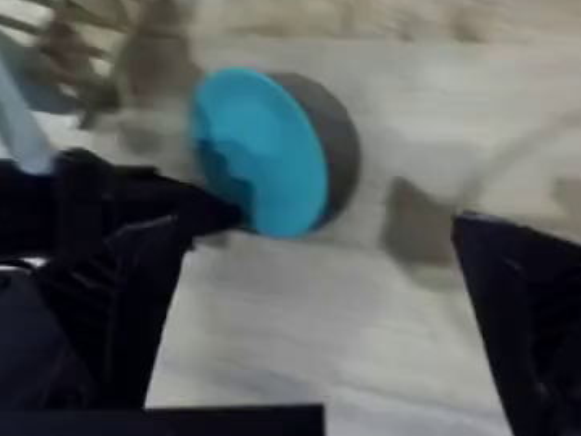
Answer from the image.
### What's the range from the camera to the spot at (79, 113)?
446 mm.

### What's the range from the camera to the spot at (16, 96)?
304 mm.

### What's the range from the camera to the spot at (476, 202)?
351 mm.

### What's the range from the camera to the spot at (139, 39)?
435 mm.

